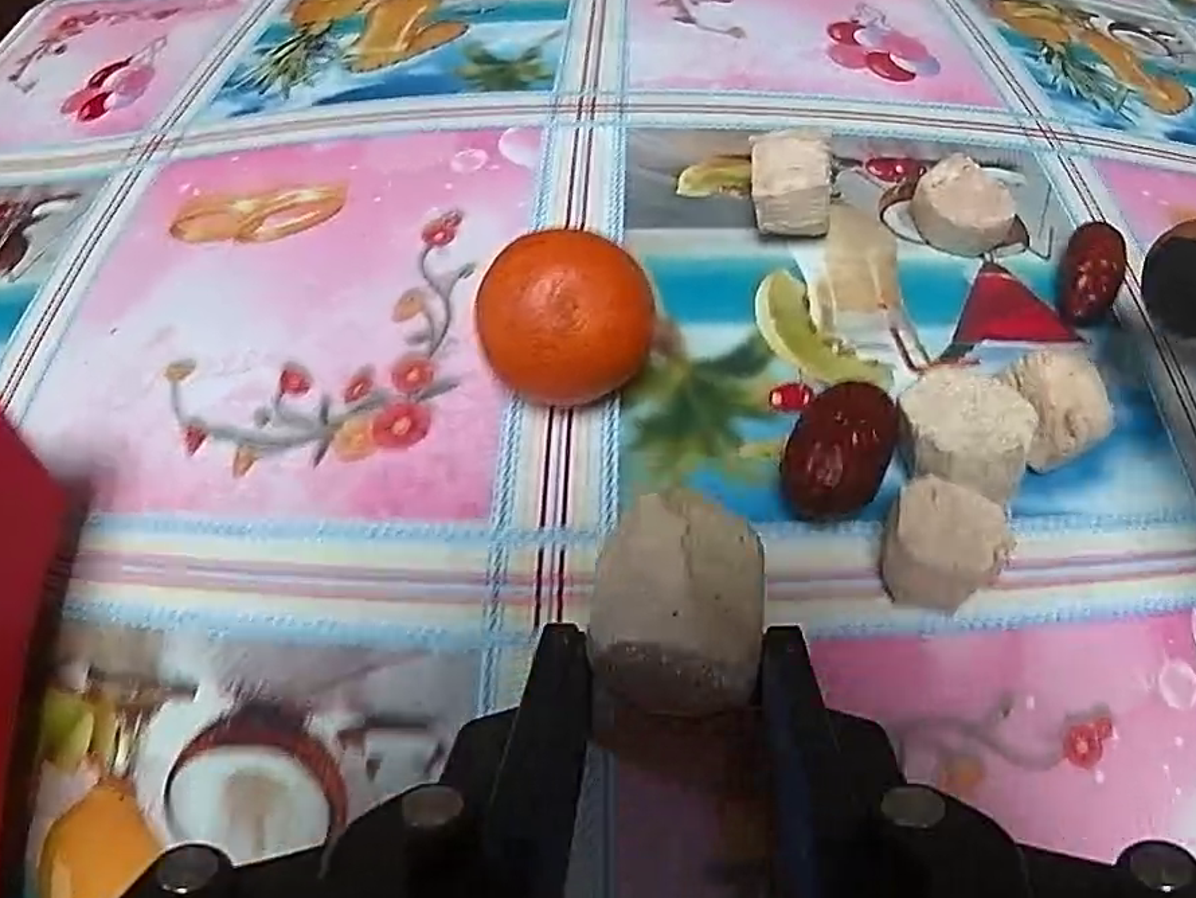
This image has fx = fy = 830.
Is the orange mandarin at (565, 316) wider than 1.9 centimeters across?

yes

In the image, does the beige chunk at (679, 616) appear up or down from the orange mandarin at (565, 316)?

down

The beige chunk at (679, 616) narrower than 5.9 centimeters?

yes

